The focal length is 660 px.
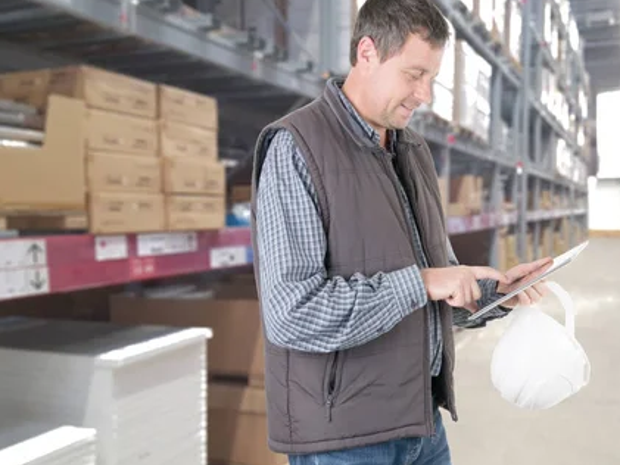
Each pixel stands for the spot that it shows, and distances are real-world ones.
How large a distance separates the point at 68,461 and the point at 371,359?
929 millimetres

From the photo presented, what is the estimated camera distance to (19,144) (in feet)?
5.64

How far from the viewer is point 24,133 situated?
1.72 metres

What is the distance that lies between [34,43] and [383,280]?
1.88m

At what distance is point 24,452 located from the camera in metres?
1.59

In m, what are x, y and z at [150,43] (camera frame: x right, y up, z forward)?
(-0.57, 0.68, 2.39)

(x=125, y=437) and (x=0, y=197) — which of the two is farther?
(x=125, y=437)

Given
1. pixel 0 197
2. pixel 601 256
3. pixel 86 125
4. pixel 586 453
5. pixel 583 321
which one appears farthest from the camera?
pixel 601 256

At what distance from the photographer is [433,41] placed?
1.24m

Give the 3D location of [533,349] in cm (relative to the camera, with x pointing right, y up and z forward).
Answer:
(47, -25, 136)

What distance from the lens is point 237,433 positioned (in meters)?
2.73

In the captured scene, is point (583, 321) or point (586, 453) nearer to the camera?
point (586, 453)

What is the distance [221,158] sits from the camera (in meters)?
3.74

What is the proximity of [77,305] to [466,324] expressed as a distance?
233 centimetres

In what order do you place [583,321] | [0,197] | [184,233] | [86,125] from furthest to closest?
[583,321]
[184,233]
[86,125]
[0,197]

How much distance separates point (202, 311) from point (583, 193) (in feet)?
60.2

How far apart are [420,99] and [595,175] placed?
73.3ft

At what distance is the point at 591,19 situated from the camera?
17.0 m

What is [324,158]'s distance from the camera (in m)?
1.21

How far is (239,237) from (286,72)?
77 cm

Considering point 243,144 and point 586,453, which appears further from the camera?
point 243,144

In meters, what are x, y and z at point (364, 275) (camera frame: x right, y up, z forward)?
(0.10, -0.08, 1.20)

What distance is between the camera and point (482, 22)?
5693mm
